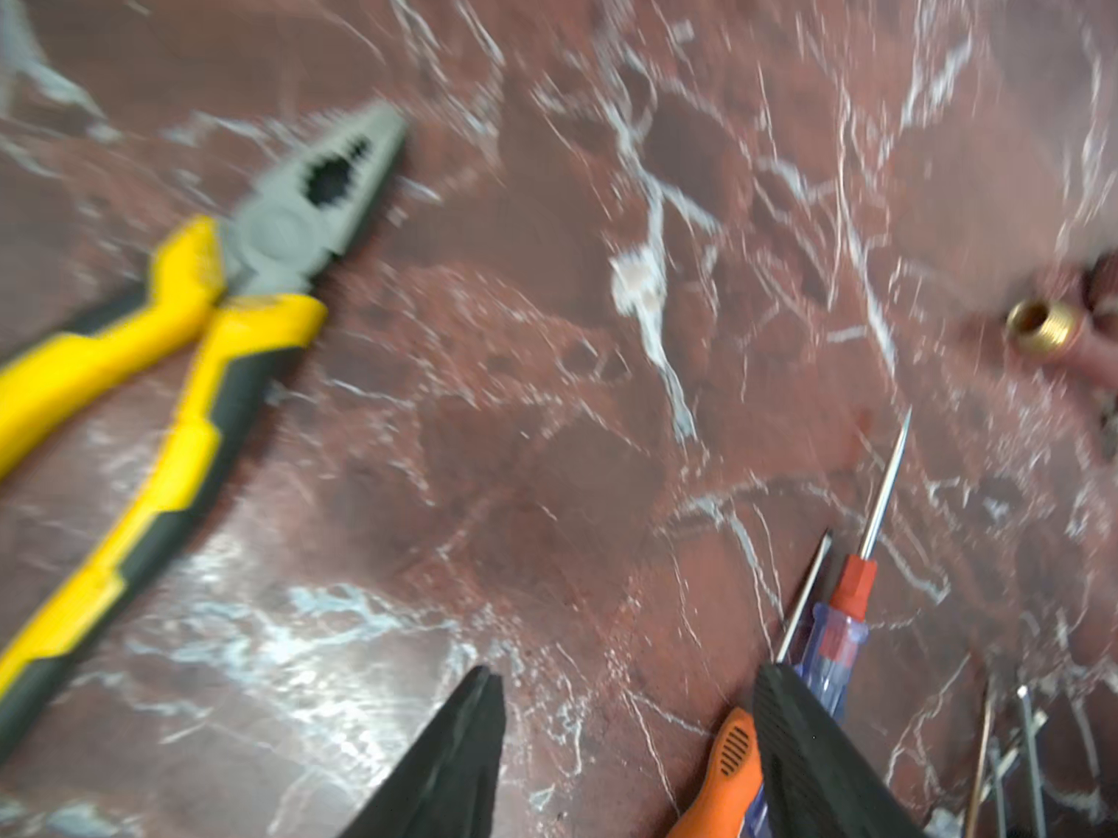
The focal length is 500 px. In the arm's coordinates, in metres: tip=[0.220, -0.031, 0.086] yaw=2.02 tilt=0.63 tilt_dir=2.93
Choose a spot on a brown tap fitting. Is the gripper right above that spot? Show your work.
Brown tap fitting: pixel (1098, 339)
Going straight down, the gripper lands at: (536, 572)
Gap right in the picture ≈ 0.260 m
Gap up in the picture ≈ 0.079 m
Picture right, in the arm's axes = (cos(yaw), sin(yaw)) = (cos(2.02), sin(2.02)) = (-0.434, 0.901)
Picture up, in the arm's axes = (-sin(yaw), cos(yaw)) = (-0.901, -0.434)
Move = gap right × picture right + gap up × picture up = 0.260 × (-0.434, 0.901) + 0.079 × (-0.901, -0.434) = (-0.184, 0.200) m
Goal = tip + move = (0.220, -0.031) + (-0.184, 0.200) = (0.036, 0.169) m
Distance to move = √((-0.184)² + 0.200²) = 0.272 m
Lined up (within 0.02 m)? 0.272 ≥ 0.02, so no
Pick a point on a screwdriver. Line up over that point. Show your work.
Screwdriver: pixel (705, 815)
Going straight down, the gripper lands at: (536, 572)
Gap right in the picture ≈ 0.053 m
Gap up in the picture ≈ -0.080 m
Picture right, in the arm's axes = (cos(yaw), sin(yaw)) = (cos(2.02), sin(2.02)) = (-0.434, 0.901)
Picture up, in the arm's axes = (-sin(yaw), cos(yaw)) = (-0.901, -0.434)
Move = gap right × picture right + gap up × picture up = 0.053 × (-0.434, 0.901) + (-0.080) × (-0.901, -0.434) = (0.049, 0.082) m
Goal = tip + move = (0.220, -0.031) + (0.049, 0.082) = (0.269, 0.051) m
Distance to move = √(0.049² + 0.082²) = 0.096 m
Lined up already (within 0.02 m)? 0.096 ≥ 0.02, so no
